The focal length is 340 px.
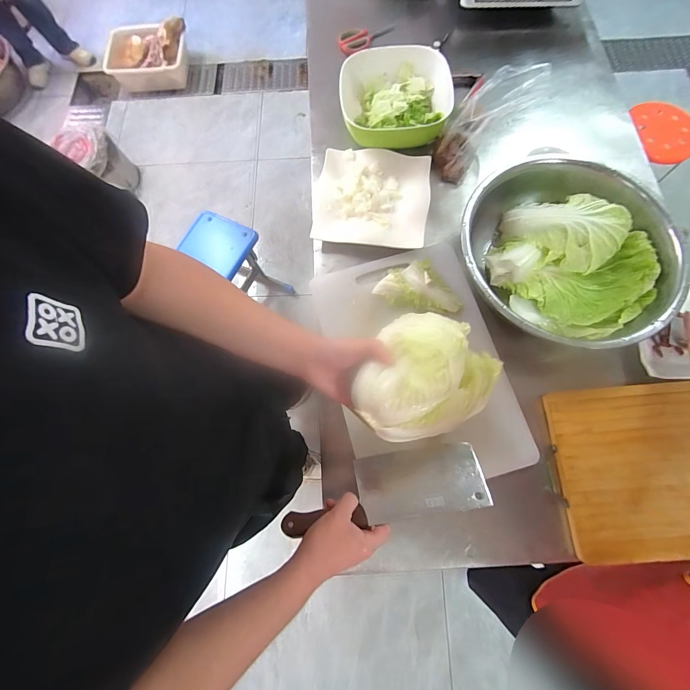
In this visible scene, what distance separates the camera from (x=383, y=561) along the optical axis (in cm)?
58.8

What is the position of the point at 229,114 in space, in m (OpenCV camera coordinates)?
(-0.677, -1.355, 1.990)

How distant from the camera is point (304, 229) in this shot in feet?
5.535

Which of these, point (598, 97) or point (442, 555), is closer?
point (442, 555)

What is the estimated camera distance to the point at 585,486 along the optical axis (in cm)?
58.1

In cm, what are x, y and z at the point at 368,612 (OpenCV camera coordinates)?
(9.0, 100.4, 129.2)

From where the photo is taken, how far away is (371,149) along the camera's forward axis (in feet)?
2.566

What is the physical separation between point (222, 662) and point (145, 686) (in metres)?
0.066

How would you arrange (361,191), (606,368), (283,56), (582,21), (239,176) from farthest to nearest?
(283,56) > (239,176) > (582,21) > (361,191) > (606,368)

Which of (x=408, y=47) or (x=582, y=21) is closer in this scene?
(x=408, y=47)

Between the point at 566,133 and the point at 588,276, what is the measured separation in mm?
403

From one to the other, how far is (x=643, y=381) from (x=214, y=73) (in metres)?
2.601

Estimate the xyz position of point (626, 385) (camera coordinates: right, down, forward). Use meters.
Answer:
(0.518, 0.073, 0.614)

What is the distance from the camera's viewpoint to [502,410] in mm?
608

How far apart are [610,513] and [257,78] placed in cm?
266.6

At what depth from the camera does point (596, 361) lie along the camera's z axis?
647 mm

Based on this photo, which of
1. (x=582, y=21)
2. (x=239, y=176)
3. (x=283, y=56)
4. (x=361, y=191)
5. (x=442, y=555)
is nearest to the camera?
(x=442, y=555)

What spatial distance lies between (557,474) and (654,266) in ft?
1.366

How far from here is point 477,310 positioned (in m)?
0.708

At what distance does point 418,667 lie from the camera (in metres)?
1.192

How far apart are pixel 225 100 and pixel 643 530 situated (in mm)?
2616

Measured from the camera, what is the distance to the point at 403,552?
1.914 ft

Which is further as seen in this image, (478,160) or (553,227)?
(478,160)
